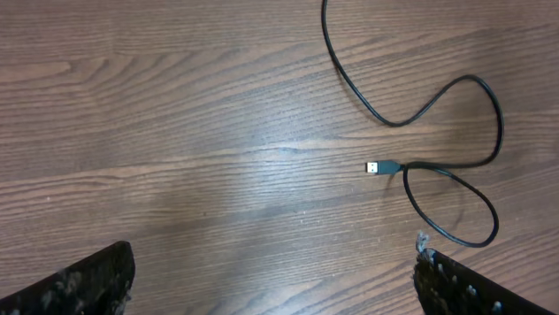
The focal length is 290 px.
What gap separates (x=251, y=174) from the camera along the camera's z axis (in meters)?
0.329

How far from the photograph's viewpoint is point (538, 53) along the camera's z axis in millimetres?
403

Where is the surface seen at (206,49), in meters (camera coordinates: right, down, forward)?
(-0.085, -0.126, 0.336)

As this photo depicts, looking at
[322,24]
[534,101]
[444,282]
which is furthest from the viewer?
[534,101]

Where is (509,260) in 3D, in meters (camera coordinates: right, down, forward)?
(0.296, 0.133, 0.367)

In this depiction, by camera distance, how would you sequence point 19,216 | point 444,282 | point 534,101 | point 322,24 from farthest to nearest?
point 534,101
point 322,24
point 19,216
point 444,282

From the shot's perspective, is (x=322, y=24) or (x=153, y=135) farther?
(x=322, y=24)

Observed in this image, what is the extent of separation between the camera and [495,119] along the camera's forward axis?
0.384 meters

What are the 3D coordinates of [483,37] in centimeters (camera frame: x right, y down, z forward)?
(28.1, -16.5, 39.3)

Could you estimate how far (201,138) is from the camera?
12.80 inches

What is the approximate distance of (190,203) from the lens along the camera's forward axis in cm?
31.7

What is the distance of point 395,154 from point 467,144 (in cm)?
10.4

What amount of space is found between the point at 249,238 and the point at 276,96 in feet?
0.547

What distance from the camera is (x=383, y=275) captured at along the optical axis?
0.341m

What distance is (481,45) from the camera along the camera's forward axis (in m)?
0.391

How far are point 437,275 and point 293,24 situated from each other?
338 millimetres

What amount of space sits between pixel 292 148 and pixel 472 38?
0.974 feet

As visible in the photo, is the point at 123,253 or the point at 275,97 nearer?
the point at 123,253

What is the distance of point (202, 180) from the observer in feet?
1.053

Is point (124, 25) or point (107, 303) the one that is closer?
point (107, 303)

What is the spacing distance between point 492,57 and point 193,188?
43.1cm

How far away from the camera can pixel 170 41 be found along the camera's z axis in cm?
33.0

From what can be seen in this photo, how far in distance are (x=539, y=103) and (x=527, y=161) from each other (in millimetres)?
84
